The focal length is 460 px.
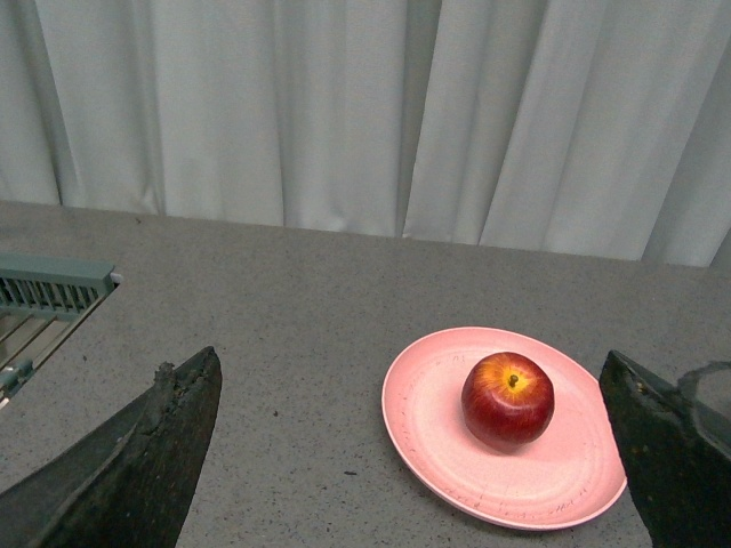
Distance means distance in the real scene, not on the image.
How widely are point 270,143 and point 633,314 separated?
1.890ft

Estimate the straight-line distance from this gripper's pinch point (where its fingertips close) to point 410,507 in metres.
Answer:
0.316

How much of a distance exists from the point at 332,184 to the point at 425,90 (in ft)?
0.644

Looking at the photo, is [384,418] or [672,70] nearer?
[384,418]

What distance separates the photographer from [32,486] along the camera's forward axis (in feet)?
0.201

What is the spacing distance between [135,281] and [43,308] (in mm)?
162

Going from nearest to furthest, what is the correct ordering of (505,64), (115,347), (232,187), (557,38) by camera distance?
(115,347)
(557,38)
(505,64)
(232,187)

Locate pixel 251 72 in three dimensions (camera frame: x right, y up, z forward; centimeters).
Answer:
(-15.9, 29.4, 63.9)

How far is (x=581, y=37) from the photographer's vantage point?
0.565 metres

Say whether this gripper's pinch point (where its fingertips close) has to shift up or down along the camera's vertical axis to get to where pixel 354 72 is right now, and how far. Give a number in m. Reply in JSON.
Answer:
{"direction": "up", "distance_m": 0.306}

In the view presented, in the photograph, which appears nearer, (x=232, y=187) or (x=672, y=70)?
(x=672, y=70)

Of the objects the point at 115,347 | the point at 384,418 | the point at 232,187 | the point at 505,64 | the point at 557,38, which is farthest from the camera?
the point at 232,187

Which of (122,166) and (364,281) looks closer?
(364,281)

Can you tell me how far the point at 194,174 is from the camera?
0.736 meters

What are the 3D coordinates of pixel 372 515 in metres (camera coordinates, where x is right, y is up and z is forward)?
(0.007, -0.187, 0.361)

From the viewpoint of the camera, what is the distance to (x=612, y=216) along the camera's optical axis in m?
0.700

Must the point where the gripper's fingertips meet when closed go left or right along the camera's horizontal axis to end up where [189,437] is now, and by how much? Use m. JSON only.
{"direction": "left", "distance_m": 0.043}

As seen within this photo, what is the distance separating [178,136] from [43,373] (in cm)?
40.0

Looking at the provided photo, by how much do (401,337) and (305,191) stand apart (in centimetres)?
31.9

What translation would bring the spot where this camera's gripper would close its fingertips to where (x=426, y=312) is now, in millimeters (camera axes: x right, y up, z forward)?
(70, -22, 488)

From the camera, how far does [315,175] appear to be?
0.721 metres

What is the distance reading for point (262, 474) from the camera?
15.20 inches

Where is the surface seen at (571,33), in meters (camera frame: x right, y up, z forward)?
(0.258, 0.309, 0.563)

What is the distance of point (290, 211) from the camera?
0.763m

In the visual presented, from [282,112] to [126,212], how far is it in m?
0.333

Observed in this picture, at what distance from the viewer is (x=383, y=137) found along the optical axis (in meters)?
0.668

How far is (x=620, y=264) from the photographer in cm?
72.6
